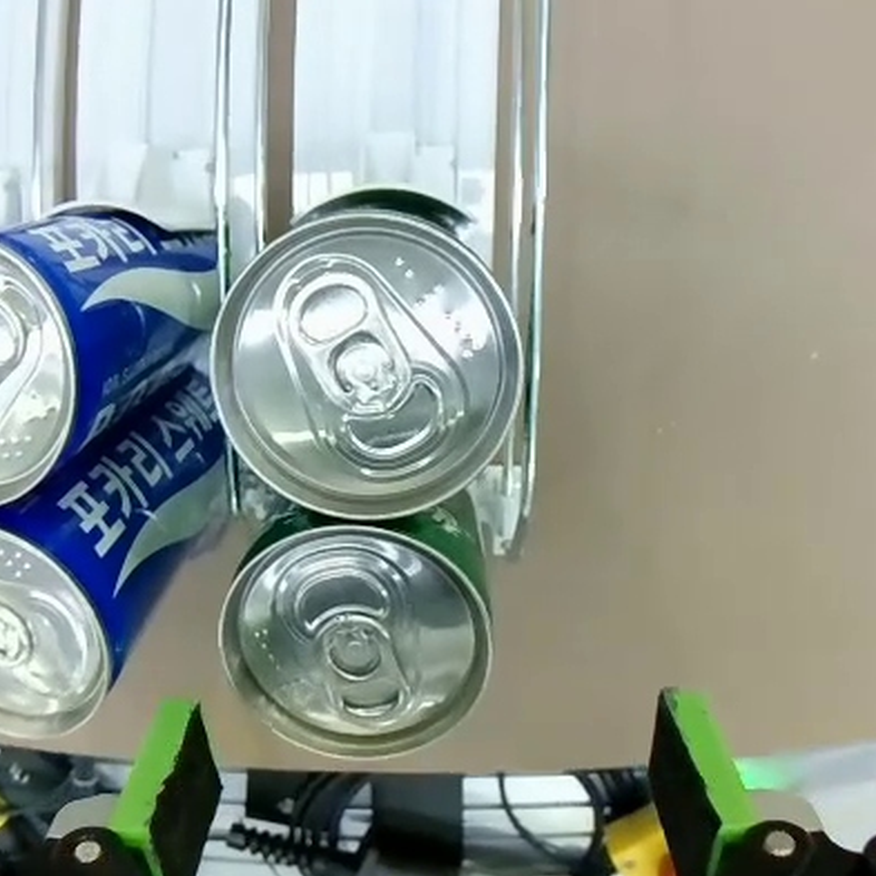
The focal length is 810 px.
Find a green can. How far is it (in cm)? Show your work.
Pixel: (353, 620)
Edge pixels: (221, 642), (490, 621)
Size in pixels = √((490 - 221)² + (642 - 621)²) = 270 px
Physical size ≈ 5.0 cm
Depth = focal length · physical size / size in pixels = 810 · 5.0 / 270 = 15.0 cm
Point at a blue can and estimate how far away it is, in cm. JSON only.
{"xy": [12, 342], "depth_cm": 12.8}
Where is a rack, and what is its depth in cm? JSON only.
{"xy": [121, 96], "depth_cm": 23.4}
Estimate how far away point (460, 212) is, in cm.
23.4
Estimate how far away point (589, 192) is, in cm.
25.6
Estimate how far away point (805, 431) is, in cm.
28.5
